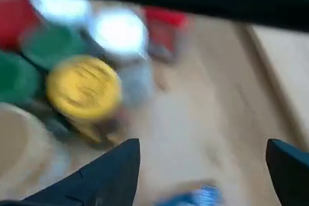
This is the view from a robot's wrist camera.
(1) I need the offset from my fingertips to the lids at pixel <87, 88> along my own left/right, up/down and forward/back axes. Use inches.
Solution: Left by 3.2 inches, up by 0.1 inches and forward by 3.3 inches.
